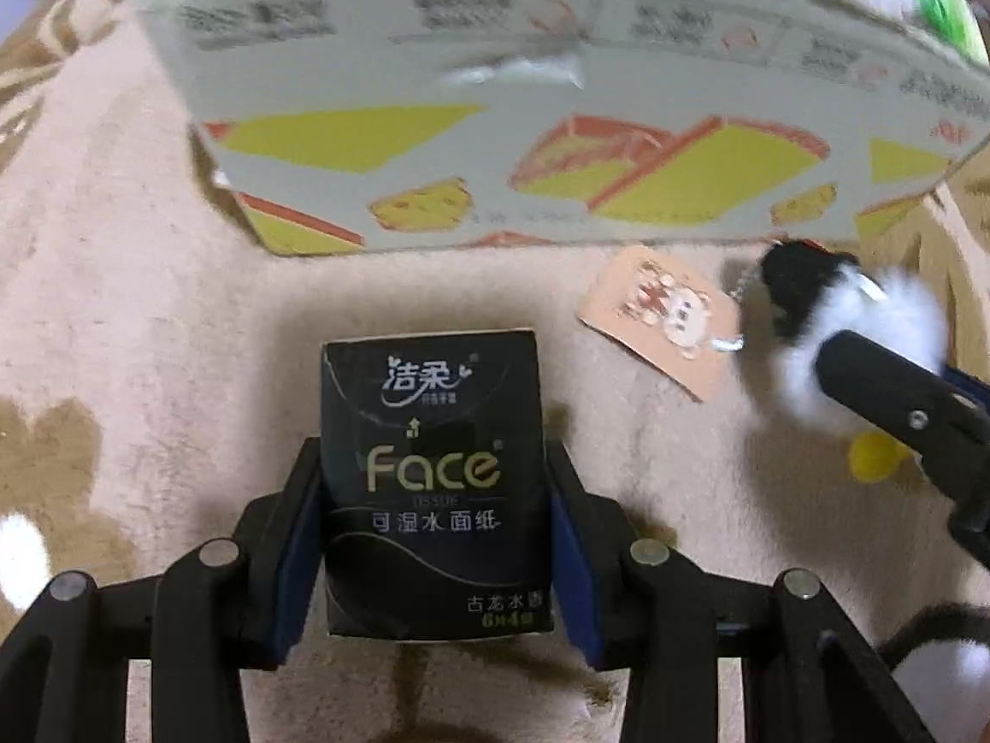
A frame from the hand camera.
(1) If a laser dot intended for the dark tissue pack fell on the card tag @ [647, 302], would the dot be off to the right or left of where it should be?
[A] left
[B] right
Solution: [B] right
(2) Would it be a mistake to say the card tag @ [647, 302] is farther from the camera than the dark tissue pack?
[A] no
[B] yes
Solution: [A] no
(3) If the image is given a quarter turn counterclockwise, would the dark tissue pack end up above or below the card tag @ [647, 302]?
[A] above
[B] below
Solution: [B] below
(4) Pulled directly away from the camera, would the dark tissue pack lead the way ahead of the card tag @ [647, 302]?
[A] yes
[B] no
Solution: [B] no
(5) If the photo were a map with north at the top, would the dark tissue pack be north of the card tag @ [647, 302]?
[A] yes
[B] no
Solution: [B] no
